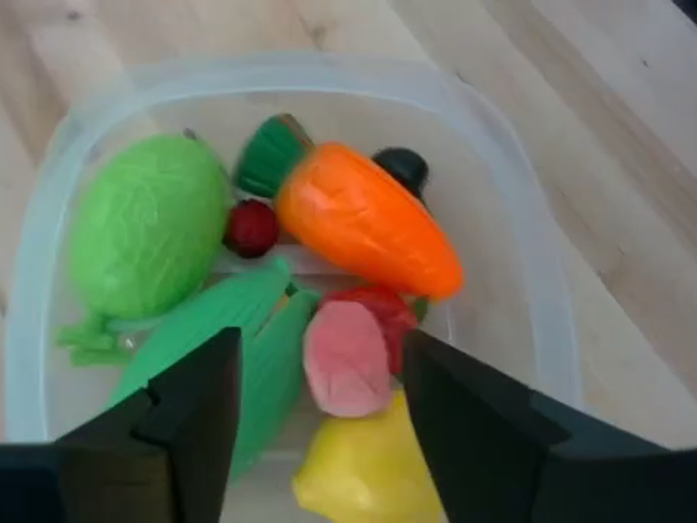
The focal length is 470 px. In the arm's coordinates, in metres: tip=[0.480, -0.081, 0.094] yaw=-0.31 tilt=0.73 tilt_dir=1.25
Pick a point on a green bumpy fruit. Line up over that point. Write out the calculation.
Green bumpy fruit: pixel (151, 215)
Where the gripper would land: (311, 377)
Gap right in the image: about -0.058 m
Gap up in the image: about 0.059 m
Image right, in the arm's axes = (cos(yaw), sin(yaw)) = (cos(-0.31), sin(-0.31)) = (0.952, -0.305)
Image up, in the arm's axes = (-sin(yaw), cos(yaw)) = (0.305, 0.952)
Move = gap right * image right + gap up * image up = -0.058 * (0.952, -0.305) + 0.059 * (0.305, 0.952) = (-0.037, 0.074) m
Goal = tip + move = (0.480, -0.081) + (-0.037, 0.074) = (0.443, -0.007) m
Distance to move = sqrt((-0.037)^2 + 0.074^2) = 0.083 m
Lined up already (within 0.02 m)? 0.083 >= 0.02, so no
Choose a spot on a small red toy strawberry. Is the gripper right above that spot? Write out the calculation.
Small red toy strawberry: pixel (251, 234)
Where the gripper would land: (311, 377)
Gap right in the image: about -0.021 m
Gap up in the image: about 0.057 m
Image right, in the arm's axes = (cos(yaw), sin(yaw)) = (cos(-0.31), sin(-0.31)) = (0.952, -0.305)
Image up, in the arm's axes = (-sin(yaw), cos(yaw)) = (0.305, 0.952)
Move = gap right * image right + gap up * image up = -0.021 * (0.952, -0.305) + 0.057 * (0.305, 0.952) = (-0.003, 0.061) m
Goal = tip + move = (0.480, -0.081) + (-0.003, 0.061) = (0.477, -0.020) m
Distance to move = sqrt((-0.003)^2 + 0.061^2) = 0.061 m
Lined up (within 0.02 m)? 0.061 >= 0.02, so no
